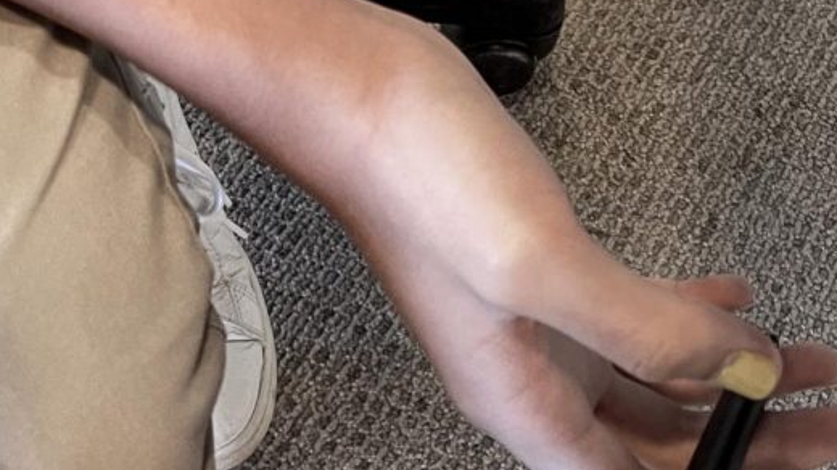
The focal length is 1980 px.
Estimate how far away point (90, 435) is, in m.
0.824
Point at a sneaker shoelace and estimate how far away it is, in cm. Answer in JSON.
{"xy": [213, 214], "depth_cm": 109.1}
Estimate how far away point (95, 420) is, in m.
0.826
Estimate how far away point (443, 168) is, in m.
0.917
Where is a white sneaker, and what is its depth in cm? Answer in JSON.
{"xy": [229, 290], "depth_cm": 116.5}
